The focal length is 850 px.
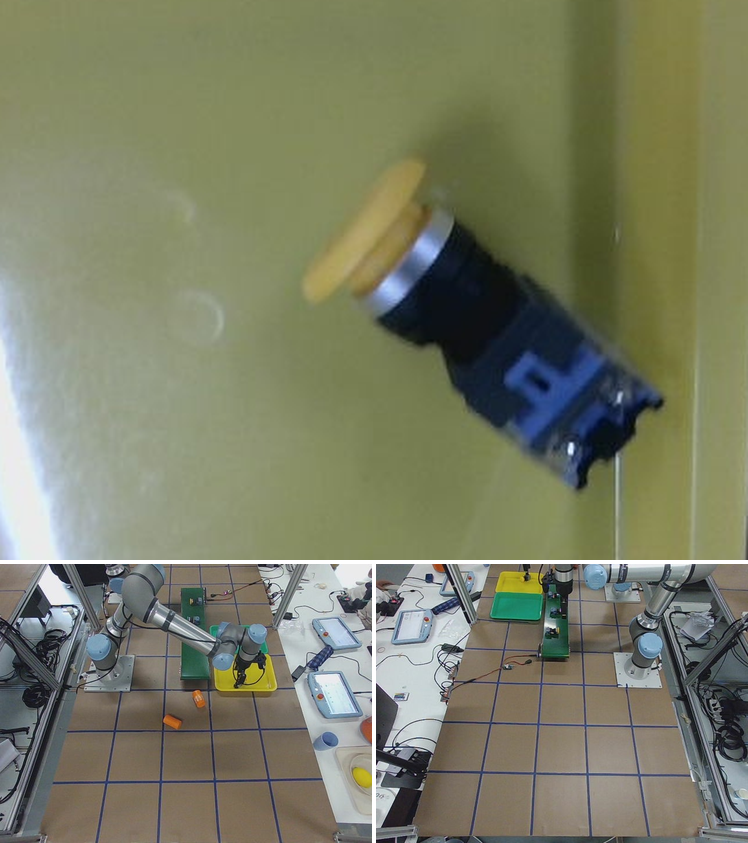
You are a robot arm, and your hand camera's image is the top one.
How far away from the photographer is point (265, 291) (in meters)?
0.21

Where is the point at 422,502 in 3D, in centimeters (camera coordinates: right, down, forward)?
(1.3, 5.9, 22.4)

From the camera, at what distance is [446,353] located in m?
0.18

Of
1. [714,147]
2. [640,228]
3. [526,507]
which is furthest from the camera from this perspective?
[526,507]

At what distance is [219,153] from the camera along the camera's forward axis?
0.21 meters

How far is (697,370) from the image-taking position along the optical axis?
0.603 ft

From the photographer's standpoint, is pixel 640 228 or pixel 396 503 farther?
pixel 396 503

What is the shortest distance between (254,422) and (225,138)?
0.07m

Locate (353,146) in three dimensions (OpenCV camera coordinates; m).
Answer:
(-0.005, -0.032, 0.205)

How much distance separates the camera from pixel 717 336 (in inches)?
7.15

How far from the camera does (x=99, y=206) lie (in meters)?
0.21

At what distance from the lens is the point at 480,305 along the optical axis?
0.18 m

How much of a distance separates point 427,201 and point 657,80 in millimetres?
59

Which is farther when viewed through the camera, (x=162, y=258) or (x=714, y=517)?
(x=162, y=258)

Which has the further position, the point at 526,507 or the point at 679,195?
the point at 526,507

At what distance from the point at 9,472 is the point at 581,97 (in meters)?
0.17

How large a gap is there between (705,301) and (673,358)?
0.02 metres

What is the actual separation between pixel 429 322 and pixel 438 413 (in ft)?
0.16

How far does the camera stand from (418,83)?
7.92 inches

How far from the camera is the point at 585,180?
203 millimetres

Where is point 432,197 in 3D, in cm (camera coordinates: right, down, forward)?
(1.4, -2.0, 20.6)

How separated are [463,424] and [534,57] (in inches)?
3.63

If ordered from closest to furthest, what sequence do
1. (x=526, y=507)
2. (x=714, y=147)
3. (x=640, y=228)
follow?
(x=714, y=147), (x=640, y=228), (x=526, y=507)
